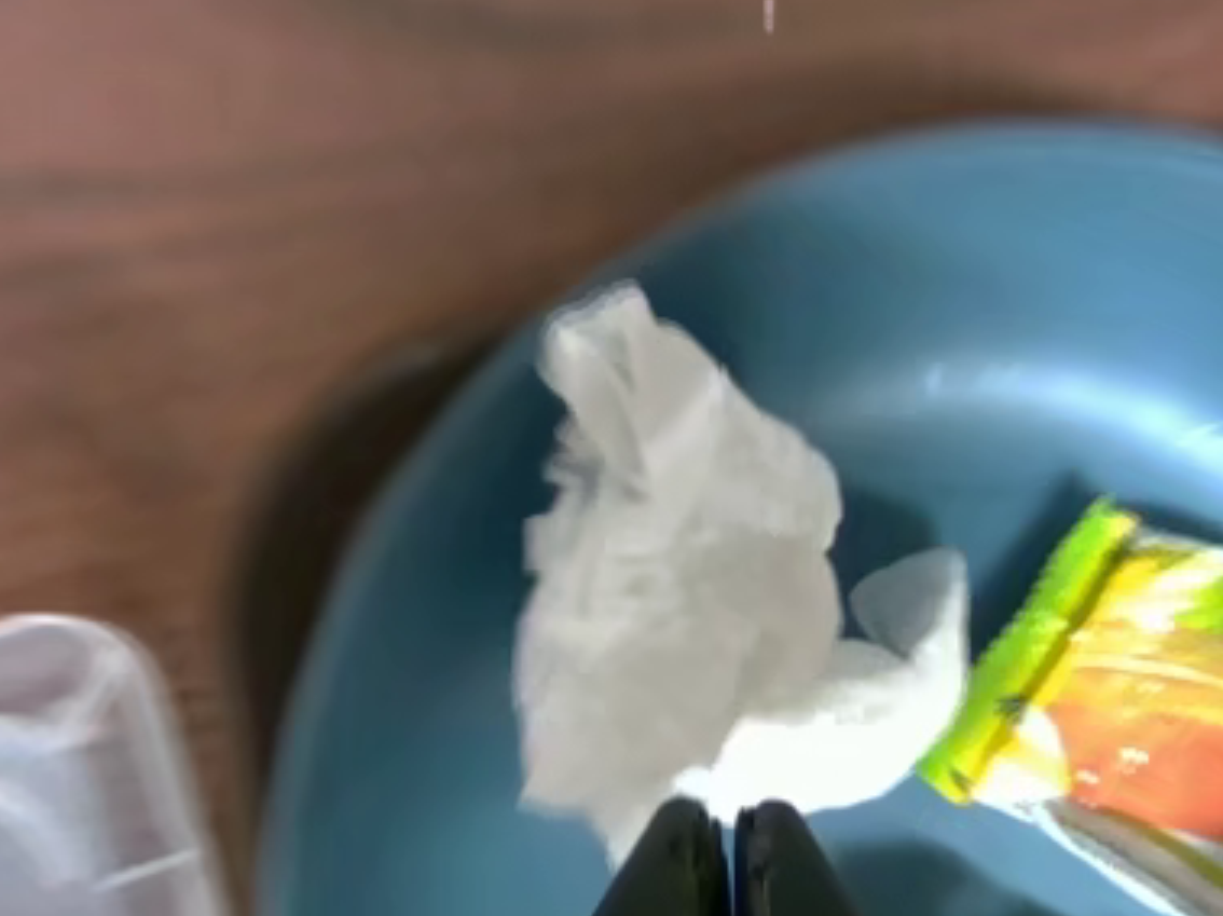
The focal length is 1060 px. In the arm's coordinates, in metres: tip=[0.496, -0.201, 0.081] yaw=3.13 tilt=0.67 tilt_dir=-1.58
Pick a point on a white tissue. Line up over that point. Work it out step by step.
White tissue: at (697, 691)
Going straight down, the gripper lands at: (709, 790)
Offset right in the picture ≈ -0.002 m
Offset up in the picture ≈ 0.016 m
Picture right, in the arm's axes = (cos(yaw), sin(yaw)) = (cos(3.13), sin(3.13)) = (-1.000, 0.012)
Picture up, in the arm's axes = (-sin(yaw), cos(yaw)) = (-0.012, -1.000)
Move = offset right * picture right + offset up * picture up = -0.002 * (-1.000, 0.012) + 0.016 * (-0.012, -1.000) = (0.002, -0.016) m
New position = tip + move = (0.496, -0.201) + (0.002, -0.016) = (0.498, -0.217) m
Distance to move = sqrt(0.002^2 + (-0.016)^2) = 0.016 m
Lined up before the move (within 0.02 m)? 0.016 < 0.02, so yes
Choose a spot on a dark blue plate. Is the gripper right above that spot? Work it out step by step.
Dark blue plate: at (1049, 315)
Going straight down, the gripper lands at: (709, 790)
Offset right in the picture ≈ 0.054 m
Offset up in the picture ≈ 0.077 m
Picture right, in the arm's axes = (cos(yaw), sin(yaw)) = (cos(3.13), sin(3.13)) = (-1.000, 0.012)
Picture up, in the arm's axes = (-sin(yaw), cos(yaw)) = (-0.012, -1.000)
Move = offset right * picture right + offset up * picture up = 0.054 * (-1.000, 0.012) + 0.077 * (-0.012, -1.000) = (-0.055, -0.076) m
New position = tip + move = (0.496, -0.201) + (-0.055, -0.076) = (0.441, -0.277) m
Distance to move = sqrt((-0.055)^2 + (-0.076)^2) = 0.094 m
Lined up (within 0.02 m)? 0.094 >= 0.02, so no
